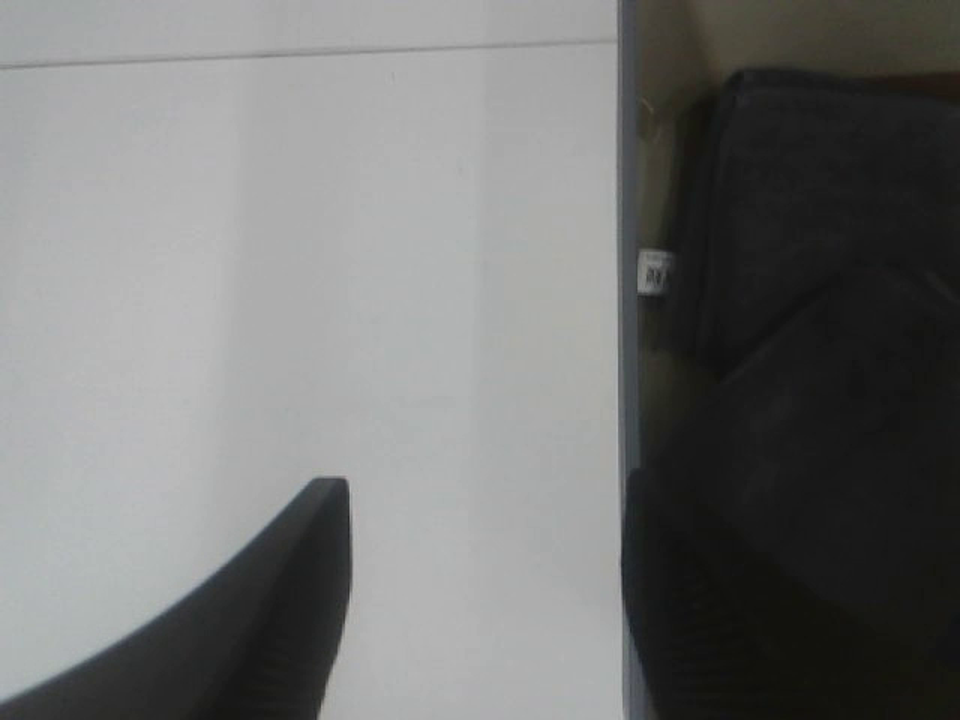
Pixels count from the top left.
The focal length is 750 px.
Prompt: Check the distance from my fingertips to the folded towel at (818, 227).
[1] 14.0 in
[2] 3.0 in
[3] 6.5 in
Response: [1] 14.0 in

